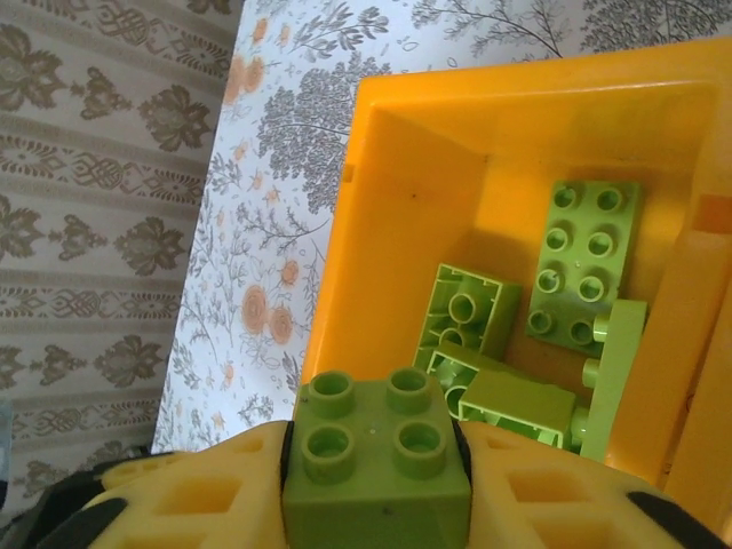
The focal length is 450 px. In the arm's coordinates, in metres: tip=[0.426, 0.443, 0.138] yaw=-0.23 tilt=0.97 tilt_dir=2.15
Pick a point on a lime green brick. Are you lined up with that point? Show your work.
Lime green brick: at (378, 479)
Going straight down, the gripper lands at: (512, 415)
Offset right in the picture ≈ 0.015 m (measured parallel to the ground, though from here the point appears left of the landing spot)
Offset up in the picture ≈ -0.002 m
Picture right, in the arm's axes = (cos(yaw), sin(yaw)) = (cos(-0.23), sin(-0.23)) = (0.974, -0.228)
Picture up, in the arm's axes = (-sin(yaw), cos(yaw)) = (0.228, 0.974)
Move = offset right × picture right + offset up × picture up = 0.015 × (0.974, -0.228) + (-0.002) × (0.228, 0.974) = (0.014, -0.005) m
Goal = tip + move = (0.426, 0.443) + (0.014, -0.005) = (0.440, 0.438) m
Length of the move = √(0.014² + (-0.005)²) = 0.015 m
Lined up (within 0.02 m)? 0.015 < 0.02, so yes
